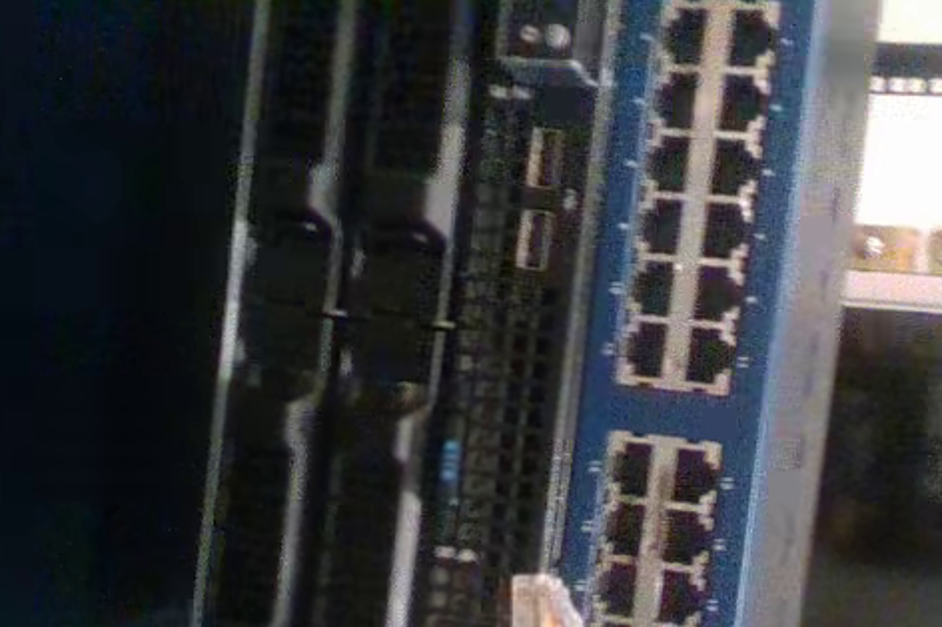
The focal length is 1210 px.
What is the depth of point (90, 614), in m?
0.452
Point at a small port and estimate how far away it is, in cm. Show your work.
Location: (547, 140)
Edge pixels: (544, 128), (544, 186)
Apparent size = 186 - 128 = 58 px
Real size ≈ 1.3 cm
Depth = focal length × real size / apparent size = 1210 × 1.3 / 58 = 27.1 cm
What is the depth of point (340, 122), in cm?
28.6
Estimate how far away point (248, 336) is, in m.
0.296
